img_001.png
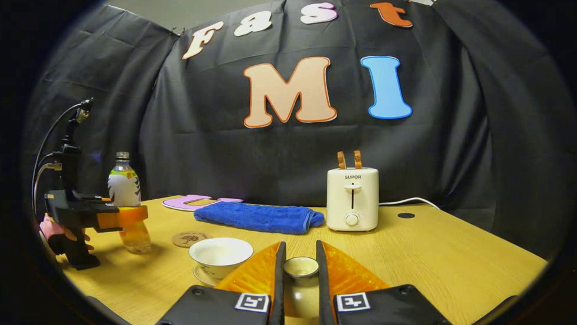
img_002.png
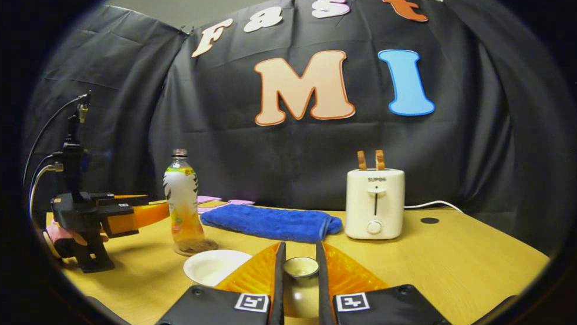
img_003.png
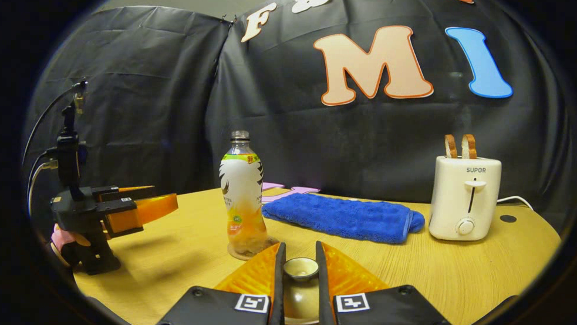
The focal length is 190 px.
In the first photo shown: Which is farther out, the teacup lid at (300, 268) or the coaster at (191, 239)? That would be the coaster.
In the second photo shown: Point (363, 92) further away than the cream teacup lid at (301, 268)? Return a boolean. true
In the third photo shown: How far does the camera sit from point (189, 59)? Depth: 94.5 centimetres.
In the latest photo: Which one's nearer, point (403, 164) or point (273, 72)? Going with point (403, 164).
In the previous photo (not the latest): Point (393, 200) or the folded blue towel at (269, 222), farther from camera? The folded blue towel at (269, 222) is farther.
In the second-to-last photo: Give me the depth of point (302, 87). Somewhere near 69.2 centimetres.
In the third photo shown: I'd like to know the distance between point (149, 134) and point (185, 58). It comes to 60.6 centimetres.
